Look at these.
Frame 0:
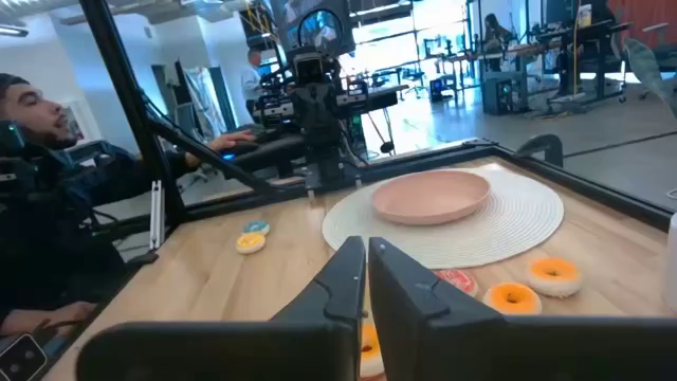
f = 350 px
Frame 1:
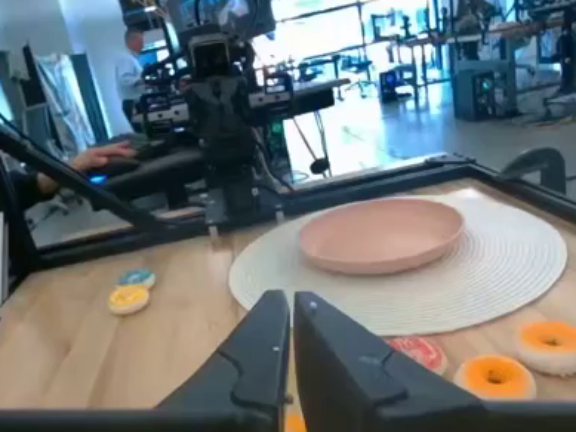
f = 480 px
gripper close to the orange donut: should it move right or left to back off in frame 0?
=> Left
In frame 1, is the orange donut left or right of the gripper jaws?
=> Right
